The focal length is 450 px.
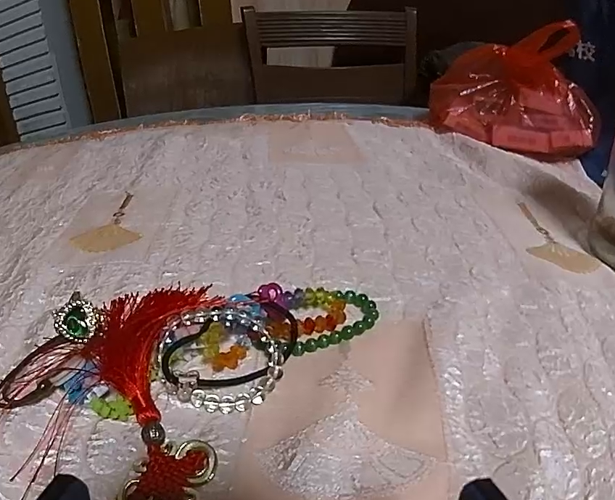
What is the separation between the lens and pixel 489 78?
0.515 meters

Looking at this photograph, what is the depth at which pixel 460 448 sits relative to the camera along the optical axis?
18.1 cm

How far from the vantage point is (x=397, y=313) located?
261 millimetres

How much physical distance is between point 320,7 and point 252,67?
335 mm

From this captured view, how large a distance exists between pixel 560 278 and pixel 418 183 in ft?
0.561

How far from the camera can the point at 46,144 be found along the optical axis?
64.7 cm

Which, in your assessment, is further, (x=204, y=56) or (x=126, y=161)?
(x=204, y=56)

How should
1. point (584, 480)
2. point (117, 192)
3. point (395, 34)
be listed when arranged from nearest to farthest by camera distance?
point (584, 480)
point (117, 192)
point (395, 34)

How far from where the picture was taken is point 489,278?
0.962 ft

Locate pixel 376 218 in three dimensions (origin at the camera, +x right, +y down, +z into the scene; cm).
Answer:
(5.6, -2.7, 36.2)

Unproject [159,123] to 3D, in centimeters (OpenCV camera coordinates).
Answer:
(-22.1, -20.4, 64.4)

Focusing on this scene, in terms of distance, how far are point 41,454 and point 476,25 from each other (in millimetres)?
1197

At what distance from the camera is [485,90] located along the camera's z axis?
517 millimetres

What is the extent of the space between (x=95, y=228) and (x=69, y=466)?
246 millimetres

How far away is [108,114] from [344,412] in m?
1.199

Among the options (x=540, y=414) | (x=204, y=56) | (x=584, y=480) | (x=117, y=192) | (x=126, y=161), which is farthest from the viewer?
(x=204, y=56)

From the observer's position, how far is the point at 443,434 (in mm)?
188

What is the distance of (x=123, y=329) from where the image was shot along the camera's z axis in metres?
0.237

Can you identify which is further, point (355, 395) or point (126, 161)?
point (126, 161)

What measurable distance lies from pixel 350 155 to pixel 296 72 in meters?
0.570

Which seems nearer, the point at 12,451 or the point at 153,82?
the point at 12,451

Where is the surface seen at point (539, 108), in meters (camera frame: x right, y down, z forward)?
(0.281, -0.187, 0.474)

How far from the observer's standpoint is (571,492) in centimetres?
15.6
